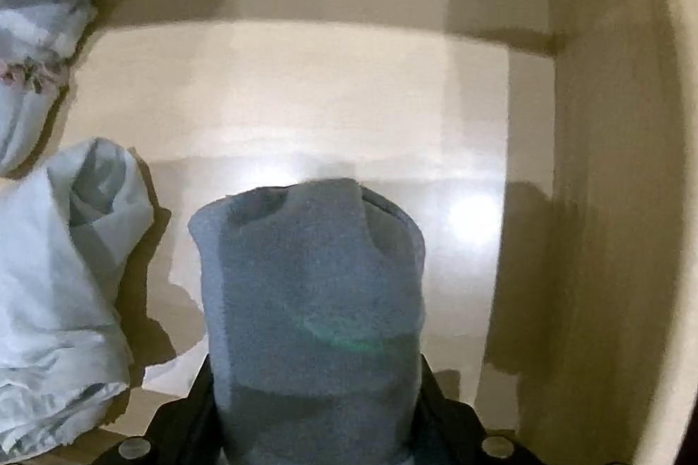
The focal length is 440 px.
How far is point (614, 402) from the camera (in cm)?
8.5
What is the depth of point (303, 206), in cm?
8.5
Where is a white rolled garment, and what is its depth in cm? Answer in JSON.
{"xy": [42, 297], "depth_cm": 10.8}
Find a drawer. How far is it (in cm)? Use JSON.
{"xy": [584, 199], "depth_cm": 11.4}
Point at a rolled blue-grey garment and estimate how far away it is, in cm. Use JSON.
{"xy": [316, 340], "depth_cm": 8.3}
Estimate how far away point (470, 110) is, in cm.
13.4
